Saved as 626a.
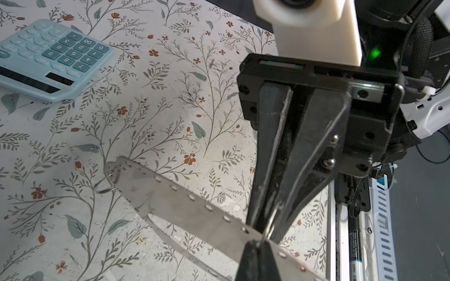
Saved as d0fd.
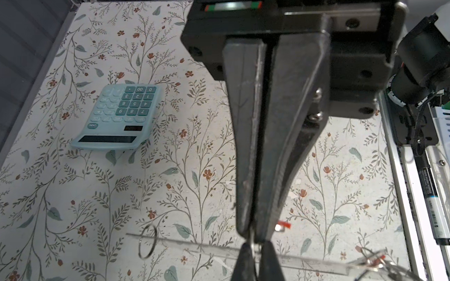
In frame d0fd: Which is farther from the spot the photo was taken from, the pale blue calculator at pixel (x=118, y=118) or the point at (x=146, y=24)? point at (x=146, y=24)
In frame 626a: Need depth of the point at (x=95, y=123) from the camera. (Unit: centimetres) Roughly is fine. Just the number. 37
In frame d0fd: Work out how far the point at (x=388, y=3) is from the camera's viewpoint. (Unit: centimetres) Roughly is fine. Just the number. 8
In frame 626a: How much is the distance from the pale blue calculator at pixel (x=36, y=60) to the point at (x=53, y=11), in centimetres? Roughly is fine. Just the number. 13
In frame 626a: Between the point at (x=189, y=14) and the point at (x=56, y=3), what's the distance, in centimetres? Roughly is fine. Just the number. 23
